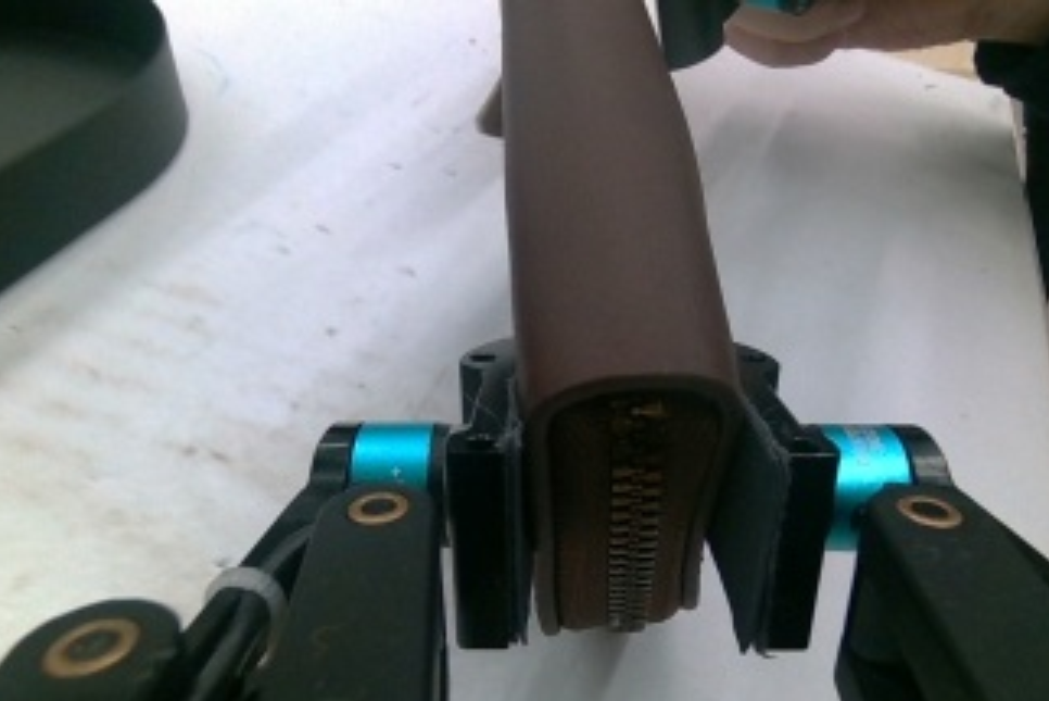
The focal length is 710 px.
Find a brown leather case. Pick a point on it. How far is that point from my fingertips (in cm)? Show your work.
Where the fingertips would meet: pixel (611, 438), depth ≈ 11.4 cm
Brown leather case: pixel (630, 396), depth ≈ 8.3 cm
Forward = object depth - fingertip depth = 8.3 - 11.4 = -3.1 cm
Right of the fingertips ≈ 0.0 cm
Down from the fingertips ≈ -0.7 cm
Distance = sqrt(forward^2 + right^2 + down^2) = sqrt((-3.1)^2 + 0.0^2 + (-0.7)^2) = 3.2 cm
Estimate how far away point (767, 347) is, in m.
0.209
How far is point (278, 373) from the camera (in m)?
0.180
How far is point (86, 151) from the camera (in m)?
0.194
